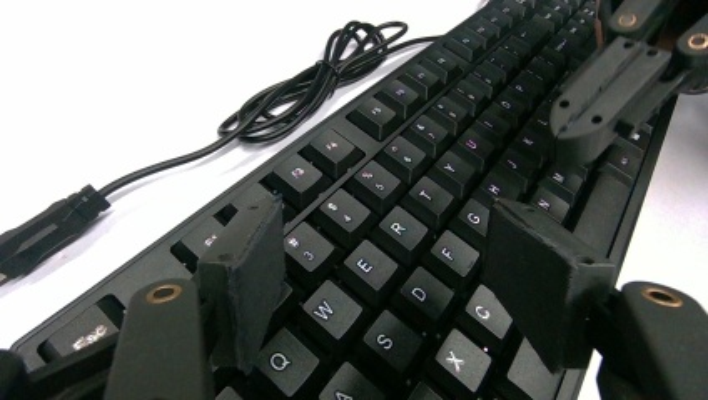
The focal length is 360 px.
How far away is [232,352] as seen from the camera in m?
0.07

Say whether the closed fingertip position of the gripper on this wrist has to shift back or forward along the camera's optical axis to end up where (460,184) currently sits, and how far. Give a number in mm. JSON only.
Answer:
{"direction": "forward", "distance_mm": 29}

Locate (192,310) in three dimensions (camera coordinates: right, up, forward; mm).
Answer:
(-26, -18, 58)

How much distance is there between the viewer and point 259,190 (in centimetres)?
12.4

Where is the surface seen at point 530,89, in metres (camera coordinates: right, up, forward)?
(0.092, 0.058, 0.188)

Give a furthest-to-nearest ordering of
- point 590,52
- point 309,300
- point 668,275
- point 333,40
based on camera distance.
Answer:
point 590,52 > point 333,40 > point 668,275 > point 309,300

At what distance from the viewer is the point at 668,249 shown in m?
0.17

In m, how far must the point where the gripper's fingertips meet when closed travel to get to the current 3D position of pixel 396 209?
0.02

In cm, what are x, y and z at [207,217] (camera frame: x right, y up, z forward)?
(-4.8, -0.6, 11.8)

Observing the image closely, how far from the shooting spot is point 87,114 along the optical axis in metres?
0.16

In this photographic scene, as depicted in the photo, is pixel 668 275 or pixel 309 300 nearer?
pixel 309 300

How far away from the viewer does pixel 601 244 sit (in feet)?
0.45

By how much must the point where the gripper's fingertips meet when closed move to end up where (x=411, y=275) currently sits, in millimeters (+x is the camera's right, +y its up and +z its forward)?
(9, -17, 4)

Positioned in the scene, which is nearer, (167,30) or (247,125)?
(247,125)

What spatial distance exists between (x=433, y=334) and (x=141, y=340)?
0.08 metres

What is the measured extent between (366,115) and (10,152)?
141 millimetres

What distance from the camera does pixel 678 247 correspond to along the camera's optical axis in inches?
6.62

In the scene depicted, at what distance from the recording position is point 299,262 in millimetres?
112

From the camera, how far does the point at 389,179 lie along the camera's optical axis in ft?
0.45

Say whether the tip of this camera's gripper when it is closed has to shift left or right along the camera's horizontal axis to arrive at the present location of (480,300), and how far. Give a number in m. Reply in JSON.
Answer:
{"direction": "right", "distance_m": 0.031}

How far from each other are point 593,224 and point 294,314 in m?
0.12

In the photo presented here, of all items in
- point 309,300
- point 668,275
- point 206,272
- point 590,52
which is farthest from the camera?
point 590,52

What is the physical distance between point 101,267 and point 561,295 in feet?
0.45

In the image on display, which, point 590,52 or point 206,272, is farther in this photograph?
point 590,52

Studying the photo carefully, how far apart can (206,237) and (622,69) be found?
14.5 centimetres

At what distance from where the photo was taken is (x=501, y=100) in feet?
0.58

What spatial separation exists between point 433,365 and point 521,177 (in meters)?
0.09
